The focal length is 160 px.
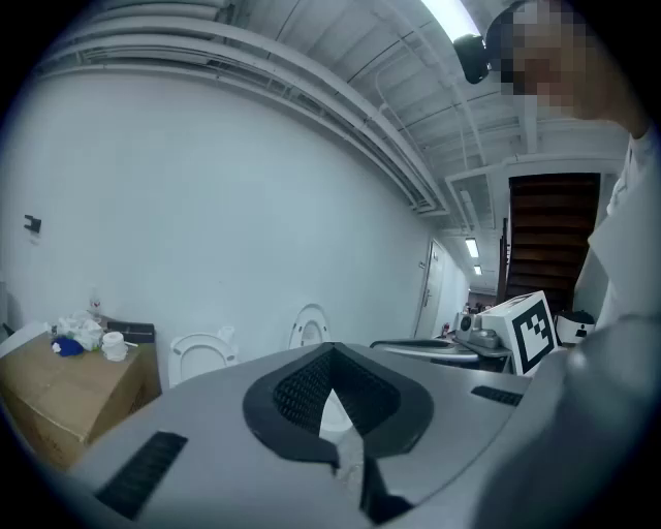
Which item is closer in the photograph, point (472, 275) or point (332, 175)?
point (332, 175)

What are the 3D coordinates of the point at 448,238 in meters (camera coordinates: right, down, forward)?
(2.828, -0.642, 3.261)

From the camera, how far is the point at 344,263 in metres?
1.46

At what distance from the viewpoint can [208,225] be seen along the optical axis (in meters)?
0.80

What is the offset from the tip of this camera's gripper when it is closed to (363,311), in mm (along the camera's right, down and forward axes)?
(324, 460, 1528)

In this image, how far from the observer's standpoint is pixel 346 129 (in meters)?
1.23

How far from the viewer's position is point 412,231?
2288 mm

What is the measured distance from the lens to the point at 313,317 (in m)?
1.17

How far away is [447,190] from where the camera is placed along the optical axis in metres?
1.88

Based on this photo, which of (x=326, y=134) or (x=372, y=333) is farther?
(x=372, y=333)

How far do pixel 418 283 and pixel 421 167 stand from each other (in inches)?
71.67

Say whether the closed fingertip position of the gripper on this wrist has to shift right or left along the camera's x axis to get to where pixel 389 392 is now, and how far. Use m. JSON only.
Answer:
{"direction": "right", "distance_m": 0.018}

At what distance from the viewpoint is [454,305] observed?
4.02 meters

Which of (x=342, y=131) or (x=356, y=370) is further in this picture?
(x=342, y=131)

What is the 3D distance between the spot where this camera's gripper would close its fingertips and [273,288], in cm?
106.2

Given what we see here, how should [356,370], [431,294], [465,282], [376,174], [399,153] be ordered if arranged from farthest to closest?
[465,282]
[431,294]
[376,174]
[399,153]
[356,370]

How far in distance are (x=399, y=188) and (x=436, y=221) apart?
1.46m

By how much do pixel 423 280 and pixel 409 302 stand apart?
2.057ft

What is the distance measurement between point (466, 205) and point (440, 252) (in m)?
1.46

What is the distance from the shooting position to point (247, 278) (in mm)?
965

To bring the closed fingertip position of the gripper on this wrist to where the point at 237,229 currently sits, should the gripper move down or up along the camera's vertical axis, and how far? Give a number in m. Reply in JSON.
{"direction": "up", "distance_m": 0.280}

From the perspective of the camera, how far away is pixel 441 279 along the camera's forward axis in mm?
3163

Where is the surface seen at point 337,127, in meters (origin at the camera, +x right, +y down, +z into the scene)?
(0.043, -1.259, 1.161)

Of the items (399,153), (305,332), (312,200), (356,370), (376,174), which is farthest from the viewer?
(376,174)

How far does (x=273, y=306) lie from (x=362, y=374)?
1120 mm

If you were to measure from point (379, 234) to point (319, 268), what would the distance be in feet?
2.95

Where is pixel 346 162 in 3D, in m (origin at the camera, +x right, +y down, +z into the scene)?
(0.145, -1.061, 1.452)
